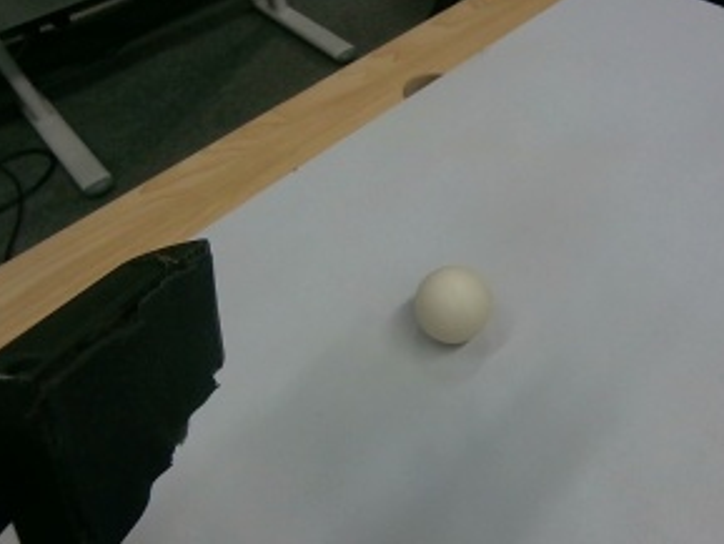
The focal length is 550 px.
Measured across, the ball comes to 4.2 centimetres.
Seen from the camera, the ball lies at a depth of 27.1 centimetres.
